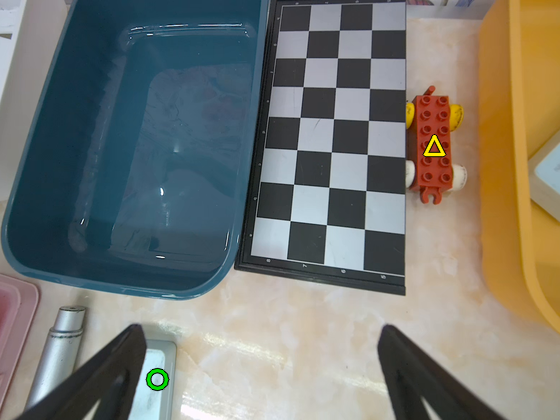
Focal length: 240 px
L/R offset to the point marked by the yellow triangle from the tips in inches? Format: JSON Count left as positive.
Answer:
{"left_in": -6.8}
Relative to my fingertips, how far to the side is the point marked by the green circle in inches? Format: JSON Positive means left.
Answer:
{"left_in": 4.1}
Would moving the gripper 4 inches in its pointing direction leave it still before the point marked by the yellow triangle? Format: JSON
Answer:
{"answer": true}
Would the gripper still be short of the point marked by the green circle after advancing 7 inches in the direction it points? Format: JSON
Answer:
{"answer": false}
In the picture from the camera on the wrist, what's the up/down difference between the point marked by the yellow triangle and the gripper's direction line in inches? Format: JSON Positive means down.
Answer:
{"down_in": -1.2}
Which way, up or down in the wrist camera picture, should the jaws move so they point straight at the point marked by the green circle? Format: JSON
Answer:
{"answer": "down"}
